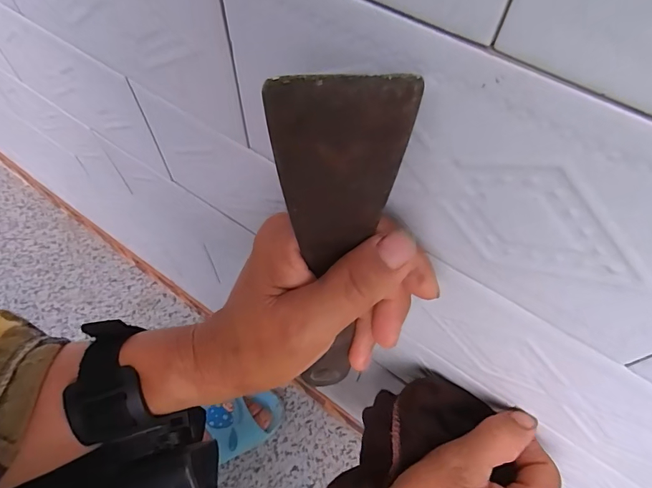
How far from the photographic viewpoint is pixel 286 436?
26.67 inches

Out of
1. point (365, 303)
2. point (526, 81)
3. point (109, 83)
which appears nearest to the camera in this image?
point (526, 81)

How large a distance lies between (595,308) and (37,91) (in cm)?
47.4

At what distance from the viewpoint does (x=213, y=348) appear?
0.633ft

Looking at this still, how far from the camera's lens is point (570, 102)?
11.0 cm

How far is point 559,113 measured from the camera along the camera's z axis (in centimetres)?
11.3

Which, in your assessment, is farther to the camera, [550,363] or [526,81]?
[550,363]

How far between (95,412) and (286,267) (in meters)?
0.119

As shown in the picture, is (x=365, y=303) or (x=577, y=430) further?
(x=577, y=430)

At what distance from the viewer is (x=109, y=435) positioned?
0.210 m

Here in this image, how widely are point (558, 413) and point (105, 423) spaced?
0.240 metres

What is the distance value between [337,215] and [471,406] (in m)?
0.188

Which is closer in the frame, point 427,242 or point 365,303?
point 365,303

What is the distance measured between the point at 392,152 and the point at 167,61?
142 mm

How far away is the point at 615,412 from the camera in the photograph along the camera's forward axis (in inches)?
7.81

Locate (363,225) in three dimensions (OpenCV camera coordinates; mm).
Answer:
(15, -7, 167)

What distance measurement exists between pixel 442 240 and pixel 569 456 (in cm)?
18.8

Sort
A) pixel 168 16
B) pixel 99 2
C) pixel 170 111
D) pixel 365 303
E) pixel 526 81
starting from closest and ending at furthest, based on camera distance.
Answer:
pixel 526 81
pixel 365 303
pixel 168 16
pixel 99 2
pixel 170 111

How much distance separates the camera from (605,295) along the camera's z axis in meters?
0.150

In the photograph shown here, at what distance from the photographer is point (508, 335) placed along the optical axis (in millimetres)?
208

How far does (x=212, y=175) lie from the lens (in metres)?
0.288

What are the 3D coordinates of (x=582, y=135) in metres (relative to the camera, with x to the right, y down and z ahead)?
(0.070, -0.030, 0.114)

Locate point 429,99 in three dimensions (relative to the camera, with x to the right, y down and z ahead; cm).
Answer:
(3.4, -4.7, 13.5)
